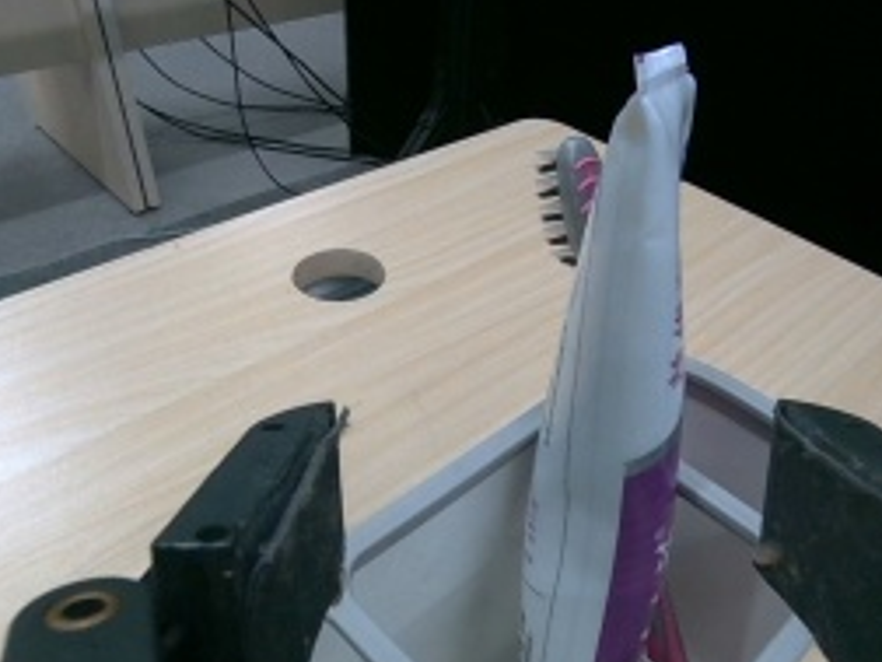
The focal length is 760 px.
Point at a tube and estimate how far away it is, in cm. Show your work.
Location: (614, 488)
Edge pixels: (542, 417), (682, 431)
Apparent size = sqrt((682 - 542)^2 + (431 - 417)^2) = 141 px
True size: about 2.8 cm
Distance from the camera = focal length * true size / apparent size = 760 * 2.8 / 141 = 15.1 cm
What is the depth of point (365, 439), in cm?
32.6
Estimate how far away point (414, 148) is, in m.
1.480
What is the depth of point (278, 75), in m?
2.124
